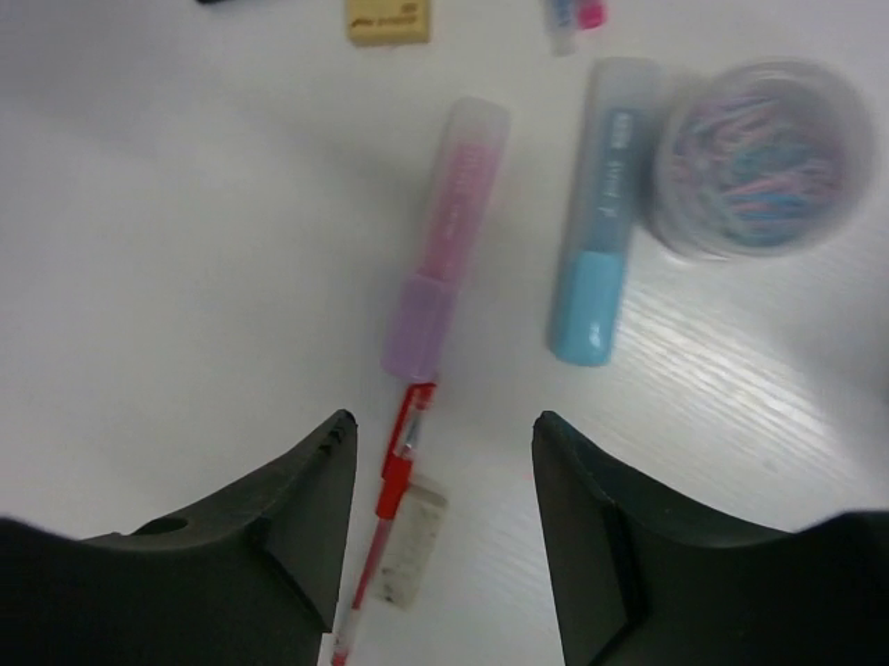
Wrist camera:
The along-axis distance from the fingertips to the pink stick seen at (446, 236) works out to 9.6 centimeters.
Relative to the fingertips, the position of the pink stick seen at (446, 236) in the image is higher.
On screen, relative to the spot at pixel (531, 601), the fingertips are higher.
